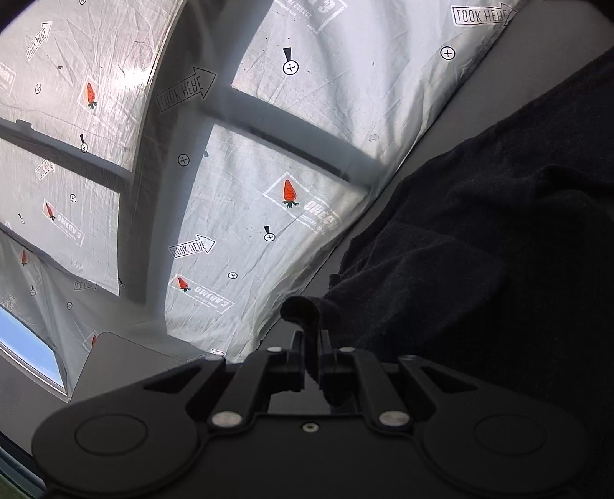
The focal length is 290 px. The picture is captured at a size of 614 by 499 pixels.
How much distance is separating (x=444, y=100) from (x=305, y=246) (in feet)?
1.572

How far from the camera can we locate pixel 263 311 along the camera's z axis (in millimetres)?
922

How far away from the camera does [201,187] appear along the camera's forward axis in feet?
1.935

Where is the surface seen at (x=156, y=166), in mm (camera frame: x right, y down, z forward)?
(-353, -227, 547)

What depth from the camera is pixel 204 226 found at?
0.673 meters

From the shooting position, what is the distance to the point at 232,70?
411mm

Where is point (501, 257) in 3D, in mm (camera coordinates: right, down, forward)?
(173, -9, 222)

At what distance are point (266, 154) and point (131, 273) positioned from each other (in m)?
0.632

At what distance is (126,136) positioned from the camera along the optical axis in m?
0.505

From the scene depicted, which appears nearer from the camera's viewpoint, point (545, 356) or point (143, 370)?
point (545, 356)

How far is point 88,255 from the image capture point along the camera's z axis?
2.563ft

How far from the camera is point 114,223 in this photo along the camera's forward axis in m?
0.674

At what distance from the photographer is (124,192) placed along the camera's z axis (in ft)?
1.969

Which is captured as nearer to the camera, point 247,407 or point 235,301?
point 247,407

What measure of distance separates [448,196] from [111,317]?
112.7 centimetres

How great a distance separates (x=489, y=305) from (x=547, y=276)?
0.187ft

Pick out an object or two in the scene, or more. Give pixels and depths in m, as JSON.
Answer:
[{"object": "dark flat panel", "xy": [114, 361], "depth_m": 0.782}, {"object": "white printed sheet", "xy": [268, 161], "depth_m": 0.551}]

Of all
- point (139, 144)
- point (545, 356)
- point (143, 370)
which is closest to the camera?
point (545, 356)
